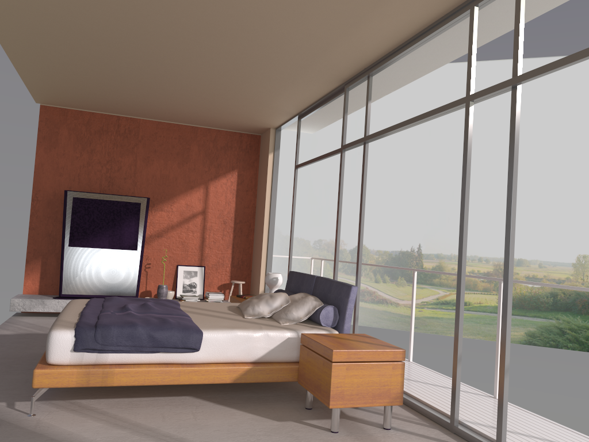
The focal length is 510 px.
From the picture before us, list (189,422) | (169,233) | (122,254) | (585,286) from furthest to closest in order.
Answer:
(585,286)
(169,233)
(122,254)
(189,422)

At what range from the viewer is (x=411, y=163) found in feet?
79.9

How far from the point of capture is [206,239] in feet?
28.0

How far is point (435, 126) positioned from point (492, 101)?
2.68m

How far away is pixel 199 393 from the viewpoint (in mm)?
4135

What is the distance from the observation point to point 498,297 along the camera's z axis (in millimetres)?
4349

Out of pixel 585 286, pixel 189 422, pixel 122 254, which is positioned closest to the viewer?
pixel 189 422

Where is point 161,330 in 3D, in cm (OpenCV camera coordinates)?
(-97, 80, 373)

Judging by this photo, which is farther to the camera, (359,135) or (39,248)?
(359,135)

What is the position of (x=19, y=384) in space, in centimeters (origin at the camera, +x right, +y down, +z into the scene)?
(-220, 130, 408)

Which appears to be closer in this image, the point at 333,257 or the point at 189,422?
the point at 189,422

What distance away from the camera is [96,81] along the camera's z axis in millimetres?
6443

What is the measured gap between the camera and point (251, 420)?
11.7 ft

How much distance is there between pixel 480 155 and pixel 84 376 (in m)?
22.5

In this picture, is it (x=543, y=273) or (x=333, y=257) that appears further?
(x=333, y=257)

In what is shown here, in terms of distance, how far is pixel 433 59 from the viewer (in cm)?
501

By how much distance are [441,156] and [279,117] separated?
17767 mm

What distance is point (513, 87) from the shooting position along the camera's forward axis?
3353 mm

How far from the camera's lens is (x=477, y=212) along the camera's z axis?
23.2m

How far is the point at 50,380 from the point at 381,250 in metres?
21.9

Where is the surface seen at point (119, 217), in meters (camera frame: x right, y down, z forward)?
(-2.65, -0.05, 7.71)

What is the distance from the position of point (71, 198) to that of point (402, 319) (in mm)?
19123

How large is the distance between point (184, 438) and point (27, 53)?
4.57 m
